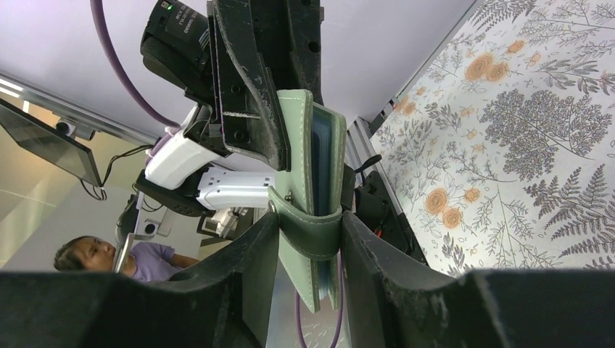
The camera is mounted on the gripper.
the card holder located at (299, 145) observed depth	138 mm
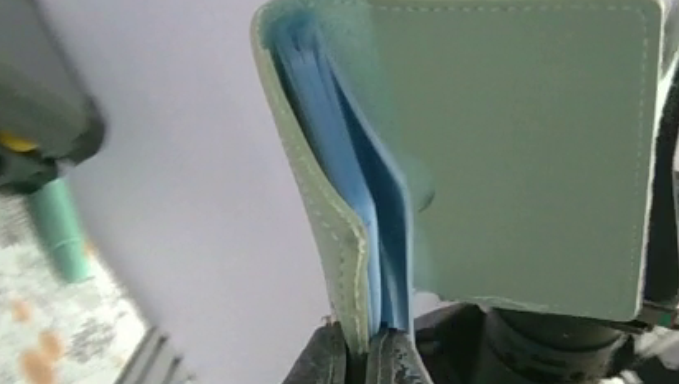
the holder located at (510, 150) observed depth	167 mm
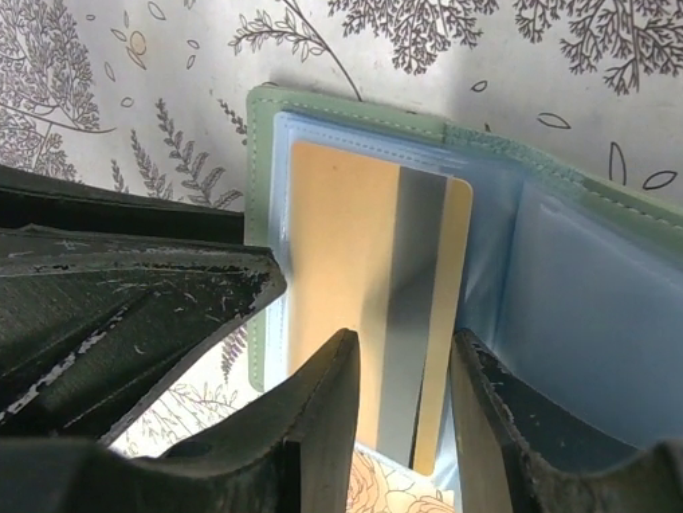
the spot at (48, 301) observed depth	141 mm
